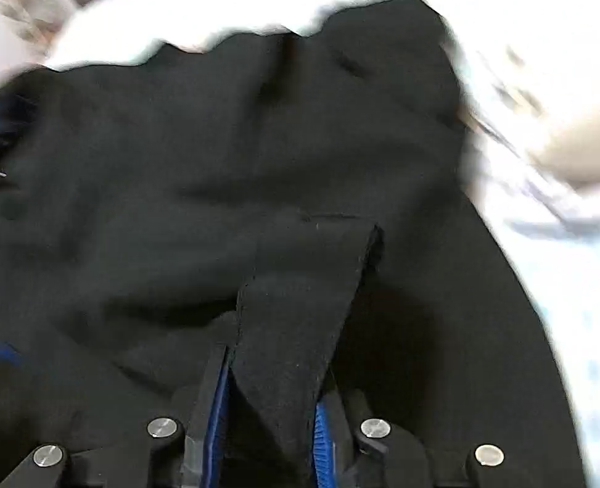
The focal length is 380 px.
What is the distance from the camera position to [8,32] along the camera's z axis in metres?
1.86

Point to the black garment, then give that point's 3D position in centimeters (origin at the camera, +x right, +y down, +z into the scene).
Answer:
(303,313), at (0.1, 2.0, 10.9)

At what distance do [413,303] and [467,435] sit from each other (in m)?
0.07

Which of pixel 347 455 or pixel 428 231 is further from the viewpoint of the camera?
pixel 428 231

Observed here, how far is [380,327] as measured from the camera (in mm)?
183

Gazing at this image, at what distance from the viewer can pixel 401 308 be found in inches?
7.36

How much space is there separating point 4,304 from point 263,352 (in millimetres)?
334

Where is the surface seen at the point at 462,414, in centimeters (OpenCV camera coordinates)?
(7.6, 7.6, 15.1)

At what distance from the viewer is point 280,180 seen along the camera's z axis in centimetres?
26.1

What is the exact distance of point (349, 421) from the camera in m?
0.08

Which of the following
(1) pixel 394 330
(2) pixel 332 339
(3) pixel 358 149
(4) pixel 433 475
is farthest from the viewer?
(3) pixel 358 149

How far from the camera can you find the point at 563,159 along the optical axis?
0.614 feet

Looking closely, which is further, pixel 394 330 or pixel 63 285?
pixel 63 285

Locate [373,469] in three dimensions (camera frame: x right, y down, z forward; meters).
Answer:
(0.016, 0.046, 0.068)

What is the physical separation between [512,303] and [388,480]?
0.16 m

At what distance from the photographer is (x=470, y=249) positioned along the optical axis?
0.20 m

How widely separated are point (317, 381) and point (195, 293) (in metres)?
0.14

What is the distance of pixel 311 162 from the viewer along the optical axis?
0.855ft
